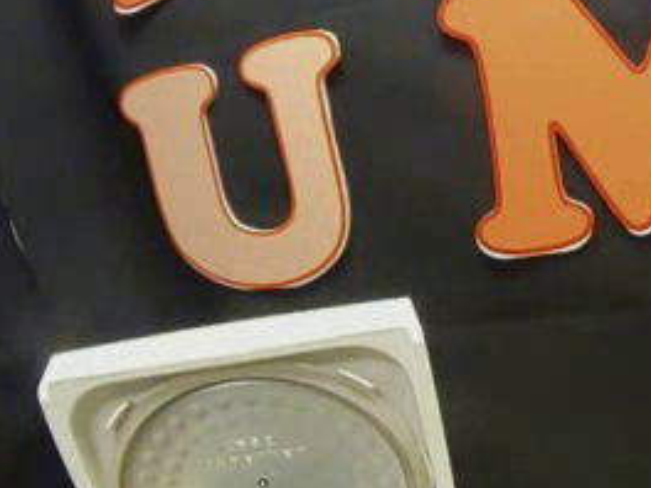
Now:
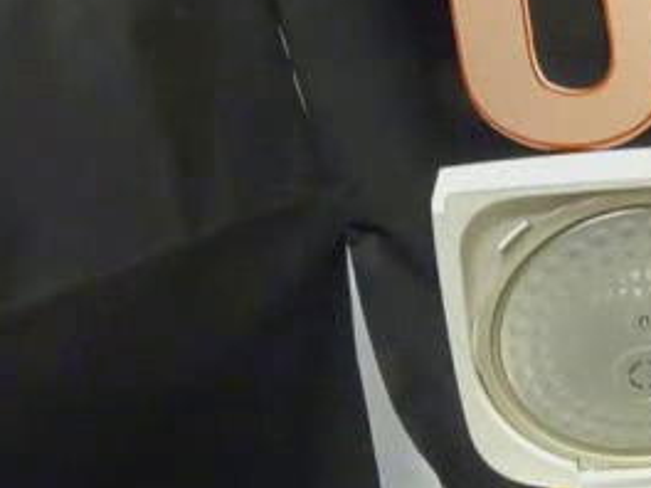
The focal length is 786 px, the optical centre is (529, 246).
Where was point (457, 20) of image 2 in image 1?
[152, 166]
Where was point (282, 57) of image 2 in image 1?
out of view
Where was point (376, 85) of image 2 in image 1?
[87, 232]
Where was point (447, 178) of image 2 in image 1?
[56, 365]
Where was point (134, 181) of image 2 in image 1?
out of view
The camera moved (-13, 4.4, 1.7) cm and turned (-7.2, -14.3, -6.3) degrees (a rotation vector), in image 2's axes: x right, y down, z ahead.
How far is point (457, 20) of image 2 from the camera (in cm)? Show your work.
Match in image 1: (152, 166)
Lens distortion: too large to triangulate
Depth by eye ≈ 96.6 cm
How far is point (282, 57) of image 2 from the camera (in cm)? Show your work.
Match in image 1: out of view, so can't triangulate
Depth by eye ≈ 105.3 cm
